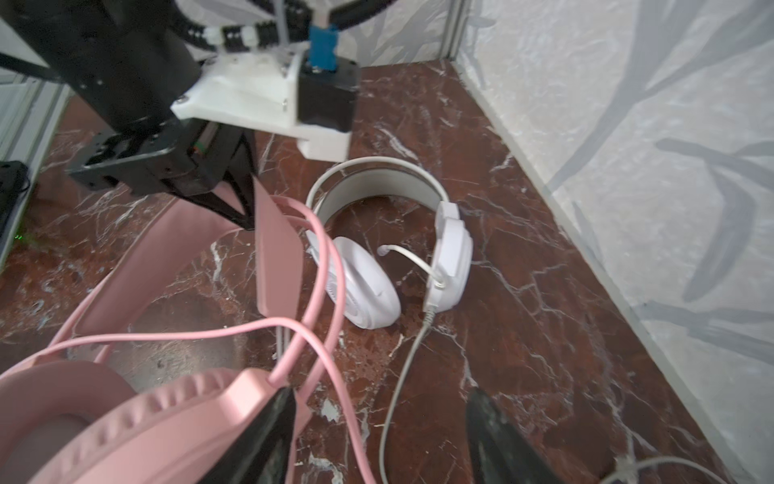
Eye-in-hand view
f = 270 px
Answer right or left: where is the pink headset at x=173, y=442 relative to the white headphones at x=372, y=309 in the photo?
left
Measured from the camera, is the white headphones at x=372, y=309 farther or closer than the pink headset at x=173, y=442?
farther
